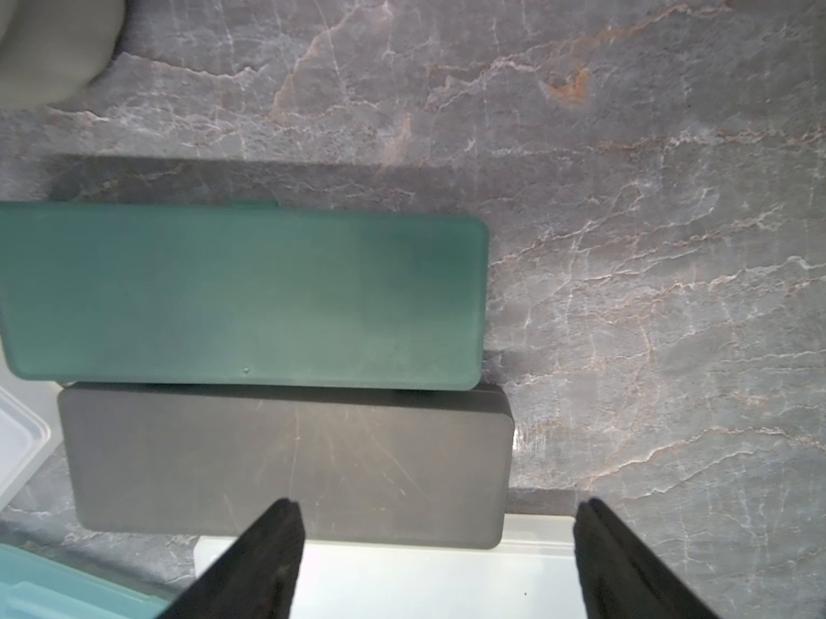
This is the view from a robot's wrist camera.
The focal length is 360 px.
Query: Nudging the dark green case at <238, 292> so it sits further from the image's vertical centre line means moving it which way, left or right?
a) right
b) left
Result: b
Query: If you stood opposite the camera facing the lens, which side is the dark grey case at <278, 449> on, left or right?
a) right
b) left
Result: a
